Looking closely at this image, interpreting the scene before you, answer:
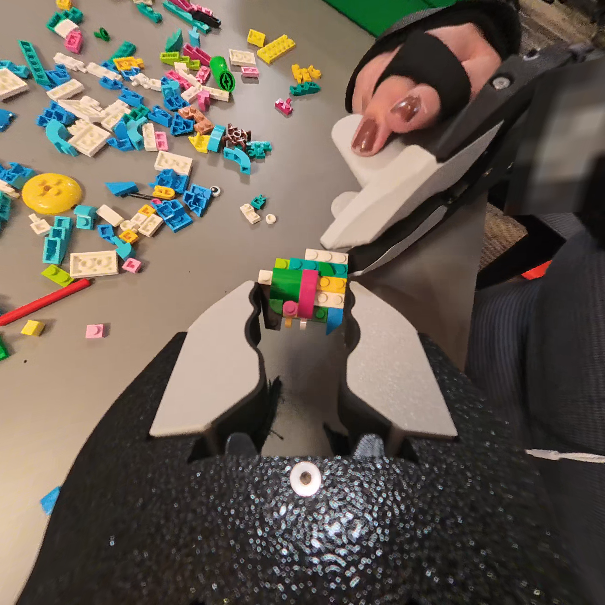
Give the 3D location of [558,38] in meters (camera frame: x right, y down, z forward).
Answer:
(2.072, -2.131, 2.052)

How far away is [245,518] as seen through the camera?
0.146ft

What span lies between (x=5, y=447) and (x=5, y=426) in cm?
1.0

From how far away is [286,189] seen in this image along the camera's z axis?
0.723 ft

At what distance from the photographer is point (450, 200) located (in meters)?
0.16

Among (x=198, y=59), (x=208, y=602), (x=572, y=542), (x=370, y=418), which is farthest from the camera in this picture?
(x=198, y=59)

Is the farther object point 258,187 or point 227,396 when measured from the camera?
point 258,187

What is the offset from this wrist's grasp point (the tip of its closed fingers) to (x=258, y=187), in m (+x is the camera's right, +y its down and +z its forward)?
(-0.037, -0.088, 0.070)

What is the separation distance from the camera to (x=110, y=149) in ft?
0.63

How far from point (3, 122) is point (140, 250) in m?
0.13

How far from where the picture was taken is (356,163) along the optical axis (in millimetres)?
118

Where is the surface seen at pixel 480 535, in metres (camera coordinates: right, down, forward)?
(0.030, 0.039, 0.043)

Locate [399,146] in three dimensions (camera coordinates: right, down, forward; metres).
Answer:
(0.044, -0.071, 0.115)

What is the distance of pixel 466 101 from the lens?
11.1 cm

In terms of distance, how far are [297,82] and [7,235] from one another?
28.0 centimetres

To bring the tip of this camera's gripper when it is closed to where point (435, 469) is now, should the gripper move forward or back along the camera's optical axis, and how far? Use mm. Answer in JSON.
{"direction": "back", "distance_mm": 89}

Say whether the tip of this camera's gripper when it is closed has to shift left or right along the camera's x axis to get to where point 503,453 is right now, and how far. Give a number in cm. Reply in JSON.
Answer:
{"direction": "right", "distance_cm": 4.5}

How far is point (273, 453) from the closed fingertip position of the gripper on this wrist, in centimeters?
10.5

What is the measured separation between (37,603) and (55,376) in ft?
0.47

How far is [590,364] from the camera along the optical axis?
151 mm

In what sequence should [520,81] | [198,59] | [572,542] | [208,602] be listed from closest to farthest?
[208,602], [520,81], [572,542], [198,59]

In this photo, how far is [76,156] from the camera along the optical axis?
0.602ft

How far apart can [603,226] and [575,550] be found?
188mm

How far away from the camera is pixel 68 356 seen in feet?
0.48

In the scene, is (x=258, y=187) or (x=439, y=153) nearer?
(x=439, y=153)

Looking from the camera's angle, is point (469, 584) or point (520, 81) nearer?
point (469, 584)

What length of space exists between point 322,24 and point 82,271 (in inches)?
15.16
